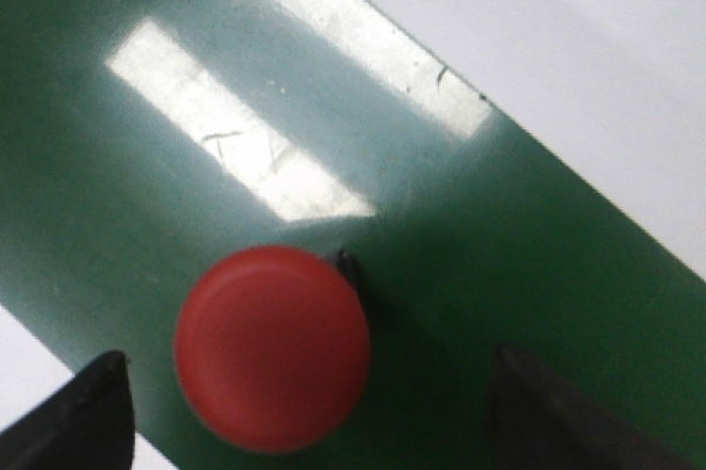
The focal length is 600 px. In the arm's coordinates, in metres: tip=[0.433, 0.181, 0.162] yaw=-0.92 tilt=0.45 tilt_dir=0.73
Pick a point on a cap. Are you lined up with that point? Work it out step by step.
Cap: at (272, 348)
Going straight down, the gripper lands at: (324, 396)
Error right in the image ≈ -0.009 m
Error up in the image ≈ 0.011 m
Image right, in the arm's axes = (cos(yaw), sin(yaw)) = (cos(-0.92), sin(-0.92)) = (0.606, -0.796)
Image up, in the arm's axes = (-sin(yaw), cos(yaw)) = (0.796, 0.606)
Move = error right * image right + error up * image up = -0.009 * (0.606, -0.796) + 0.011 * (0.796, 0.606) = (0.003, 0.014) m
Target = tip + move = (0.433, 0.181) + (0.003, 0.014) = (0.436, 0.195) m
Length of the move = sqrt(0.003^2 + 0.014^2) = 0.014 m
Lined up (within 0.02 m)? 0.014 < 0.02, so yes
